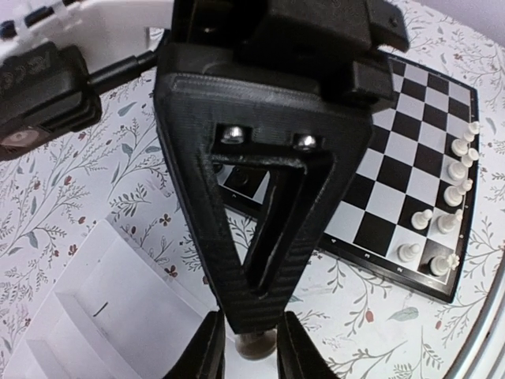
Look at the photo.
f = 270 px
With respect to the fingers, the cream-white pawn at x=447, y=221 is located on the right.
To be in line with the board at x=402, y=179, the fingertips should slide 14.2cm to the right.
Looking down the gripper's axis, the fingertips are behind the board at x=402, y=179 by 14.3cm.
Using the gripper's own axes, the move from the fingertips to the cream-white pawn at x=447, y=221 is 17.3cm to the right, 2.4cm down and 9.8cm forward.
